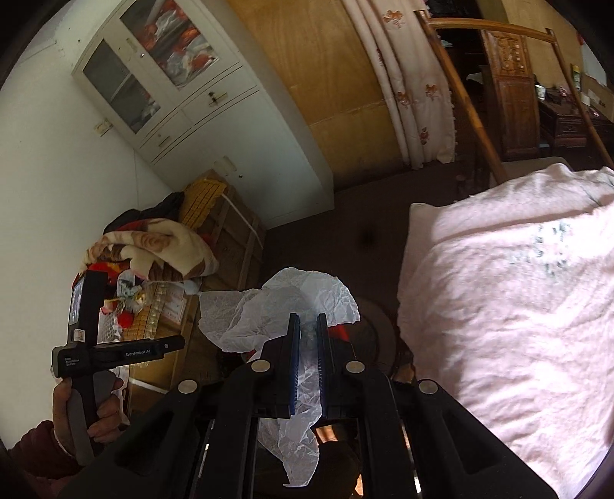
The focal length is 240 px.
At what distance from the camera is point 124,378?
55.8cm

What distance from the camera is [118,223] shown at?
0.790 meters

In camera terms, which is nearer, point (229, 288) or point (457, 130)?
point (229, 288)

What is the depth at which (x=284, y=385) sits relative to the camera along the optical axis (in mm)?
70

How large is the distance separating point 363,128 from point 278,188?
0.690m

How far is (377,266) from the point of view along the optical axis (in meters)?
1.121

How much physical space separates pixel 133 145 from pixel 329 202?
4.153 ft

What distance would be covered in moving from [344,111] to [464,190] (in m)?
0.985

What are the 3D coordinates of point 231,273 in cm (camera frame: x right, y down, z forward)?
(-38.9, 6.0, 116.0)

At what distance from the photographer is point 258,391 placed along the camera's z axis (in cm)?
6.7

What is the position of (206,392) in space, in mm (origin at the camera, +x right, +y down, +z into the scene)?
(-34, 44, 66)

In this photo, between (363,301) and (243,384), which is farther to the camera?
(363,301)

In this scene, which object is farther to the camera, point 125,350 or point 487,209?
point 487,209

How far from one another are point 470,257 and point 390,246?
100.5 cm

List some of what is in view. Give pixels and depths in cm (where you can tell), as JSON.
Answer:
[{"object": "floral curtain", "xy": [411, 76], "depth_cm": 99.4}, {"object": "white glass-door cabinet", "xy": [184, 88]}, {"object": "pink-clothed table", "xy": [518, 307]}, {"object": "white wall", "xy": [46, 191]}]

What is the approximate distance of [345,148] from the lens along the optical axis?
4.799ft

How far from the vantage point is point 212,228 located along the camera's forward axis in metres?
1.078

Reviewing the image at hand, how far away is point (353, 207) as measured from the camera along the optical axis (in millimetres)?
1401
